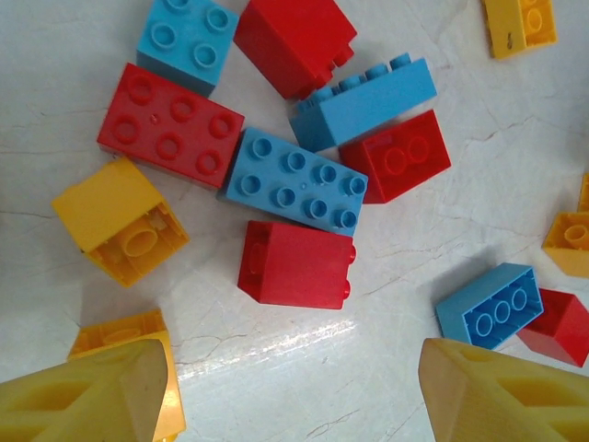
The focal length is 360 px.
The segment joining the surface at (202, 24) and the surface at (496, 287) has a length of 8.0 inches.
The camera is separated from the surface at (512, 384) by 2.7 inches.
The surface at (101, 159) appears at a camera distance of 5.7 inches.
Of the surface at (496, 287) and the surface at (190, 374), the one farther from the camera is the surface at (496, 287).
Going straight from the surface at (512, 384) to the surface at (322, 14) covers 5.7 inches.
